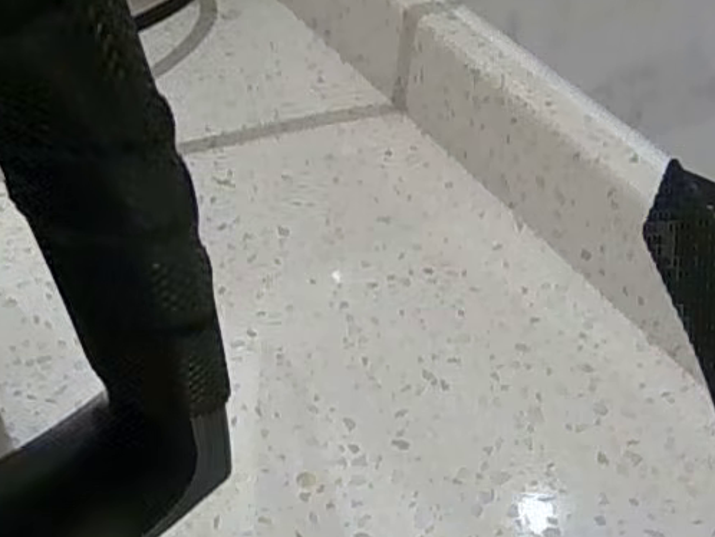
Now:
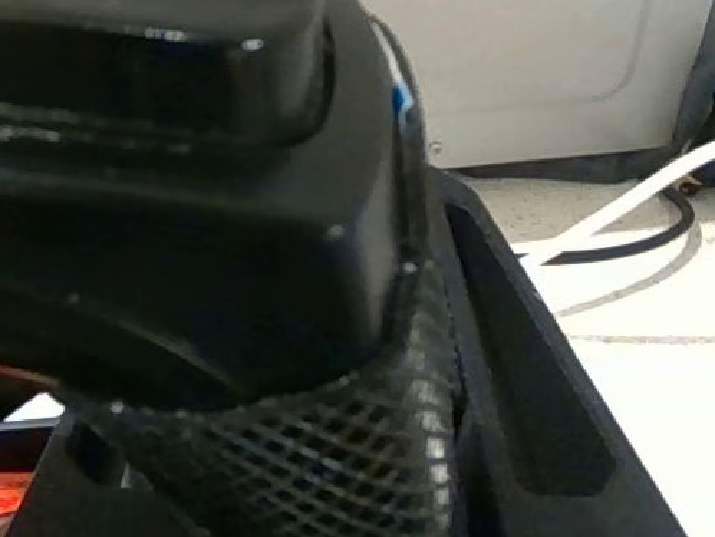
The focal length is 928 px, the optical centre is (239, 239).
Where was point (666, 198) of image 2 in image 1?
out of view
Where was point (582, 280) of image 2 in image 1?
hidden
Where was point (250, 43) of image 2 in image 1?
moved
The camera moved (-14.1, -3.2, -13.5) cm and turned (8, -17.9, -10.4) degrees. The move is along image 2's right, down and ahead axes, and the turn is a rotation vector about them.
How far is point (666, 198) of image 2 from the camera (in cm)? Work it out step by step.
Match in image 1: out of view, so can't triangulate
Estimated depth: about 56.0 cm
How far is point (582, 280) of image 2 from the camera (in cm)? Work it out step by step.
Match in image 1: hidden, so can't triangulate
Estimated depth: about 49.9 cm
